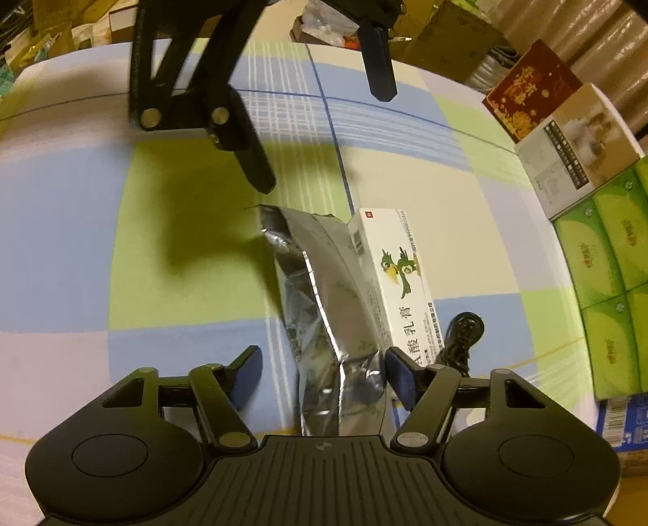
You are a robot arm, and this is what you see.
Which one is deeper in the image, pixel x=248, y=254 or pixel x=495, y=246?
Pixel x=495, y=246
Which one is deeper in the image, pixel x=427, y=181 or pixel x=461, y=342?
Pixel x=427, y=181
Which one is deeper in the image, pixel x=433, y=227 or pixel x=551, y=94?
Pixel x=551, y=94
